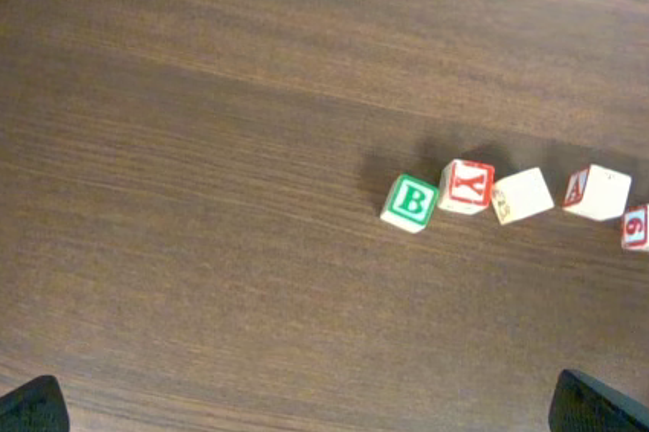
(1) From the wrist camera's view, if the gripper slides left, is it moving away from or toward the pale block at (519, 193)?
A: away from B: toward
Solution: A
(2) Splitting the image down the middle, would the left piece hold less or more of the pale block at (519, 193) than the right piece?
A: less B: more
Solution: A
